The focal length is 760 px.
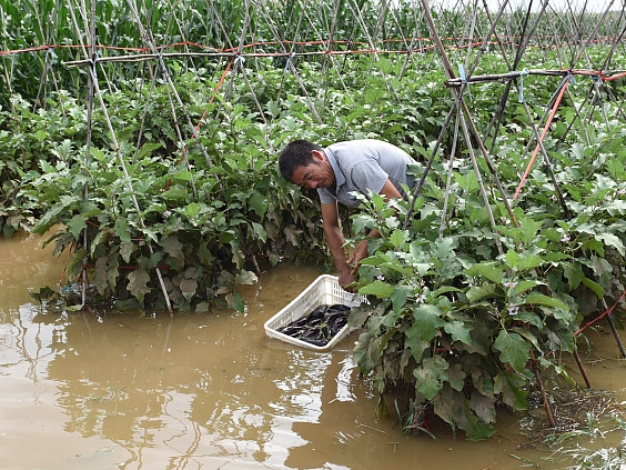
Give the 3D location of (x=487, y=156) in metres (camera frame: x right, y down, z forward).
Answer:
(0.92, -0.42, 3.99)

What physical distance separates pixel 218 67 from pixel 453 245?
733 cm

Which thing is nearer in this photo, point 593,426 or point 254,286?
point 593,426

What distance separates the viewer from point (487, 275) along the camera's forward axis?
3.27 metres

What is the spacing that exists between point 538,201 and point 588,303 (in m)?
0.72

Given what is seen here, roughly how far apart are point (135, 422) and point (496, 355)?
187cm

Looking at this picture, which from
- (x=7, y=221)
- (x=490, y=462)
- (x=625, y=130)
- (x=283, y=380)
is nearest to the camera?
(x=490, y=462)

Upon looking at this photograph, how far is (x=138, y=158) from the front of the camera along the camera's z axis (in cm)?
551

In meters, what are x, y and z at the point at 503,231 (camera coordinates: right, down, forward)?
(0.92, -0.02, 3.62)

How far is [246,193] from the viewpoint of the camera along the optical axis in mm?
5426

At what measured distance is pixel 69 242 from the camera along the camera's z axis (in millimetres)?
5310

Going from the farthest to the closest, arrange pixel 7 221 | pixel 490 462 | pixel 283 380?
pixel 7 221 → pixel 283 380 → pixel 490 462

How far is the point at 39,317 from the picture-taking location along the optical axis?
545 cm

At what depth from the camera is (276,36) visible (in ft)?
35.4

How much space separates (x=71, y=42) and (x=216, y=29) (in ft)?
10.0

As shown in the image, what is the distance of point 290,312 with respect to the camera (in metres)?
5.08

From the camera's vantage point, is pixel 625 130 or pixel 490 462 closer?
pixel 490 462

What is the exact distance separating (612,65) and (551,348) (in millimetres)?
10734

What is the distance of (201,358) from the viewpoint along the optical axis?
471 cm

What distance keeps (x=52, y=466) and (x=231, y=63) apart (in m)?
5.32

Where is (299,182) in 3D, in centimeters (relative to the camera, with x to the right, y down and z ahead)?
(-8, -31, 460)

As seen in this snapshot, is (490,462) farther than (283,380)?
No

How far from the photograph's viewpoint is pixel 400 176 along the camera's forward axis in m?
4.91
